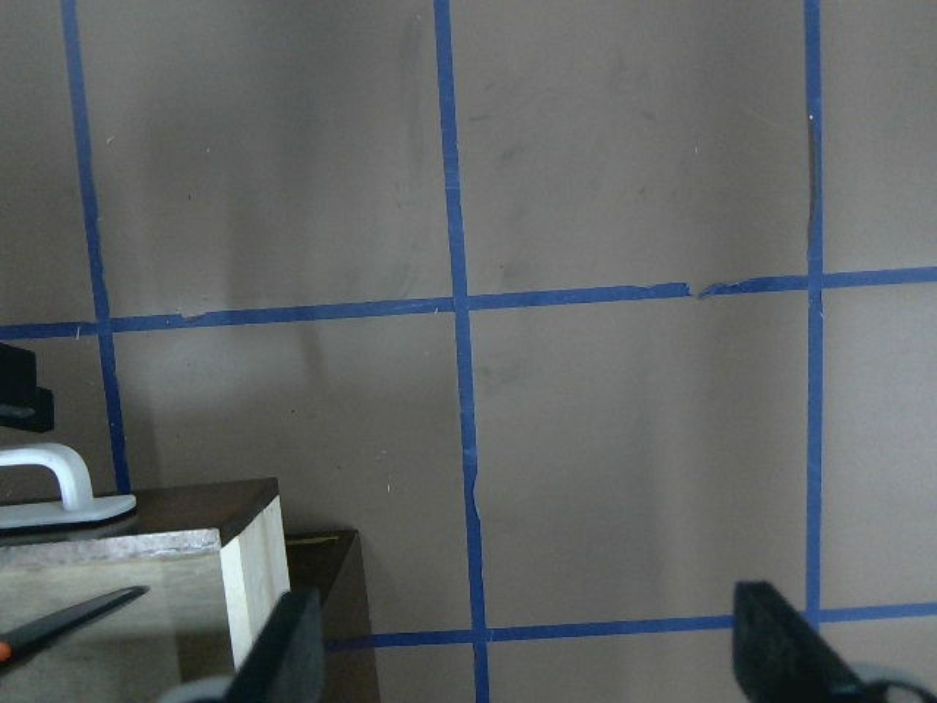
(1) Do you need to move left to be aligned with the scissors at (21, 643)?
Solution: Yes.
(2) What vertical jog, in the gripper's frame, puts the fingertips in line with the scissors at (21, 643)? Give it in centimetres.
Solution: The gripper should go 6.4 centimetres down.
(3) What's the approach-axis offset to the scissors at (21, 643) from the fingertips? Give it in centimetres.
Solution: It's 9.2 centimetres.
